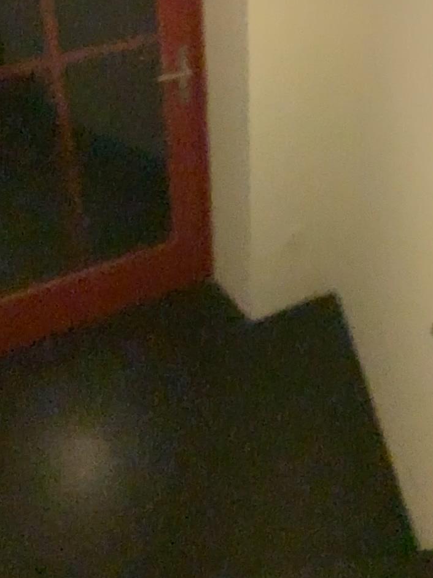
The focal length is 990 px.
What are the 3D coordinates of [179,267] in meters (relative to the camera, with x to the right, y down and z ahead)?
(-0.15, -0.09, 3.97)

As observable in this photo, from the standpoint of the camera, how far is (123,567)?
2.93 m

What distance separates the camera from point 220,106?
340 centimetres

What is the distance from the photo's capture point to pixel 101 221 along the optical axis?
439 centimetres

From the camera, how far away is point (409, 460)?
3.14 metres

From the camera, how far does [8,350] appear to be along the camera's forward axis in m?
3.72

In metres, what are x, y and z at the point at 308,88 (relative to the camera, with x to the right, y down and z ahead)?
(0.32, -0.70, 3.39)

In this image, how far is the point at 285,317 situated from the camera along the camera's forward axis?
3900 millimetres

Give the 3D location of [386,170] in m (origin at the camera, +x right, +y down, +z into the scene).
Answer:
(0.52, -0.36, 3.01)

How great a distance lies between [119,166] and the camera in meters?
4.56

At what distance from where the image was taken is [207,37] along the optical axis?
11.0 ft

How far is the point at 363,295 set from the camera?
3.49 meters
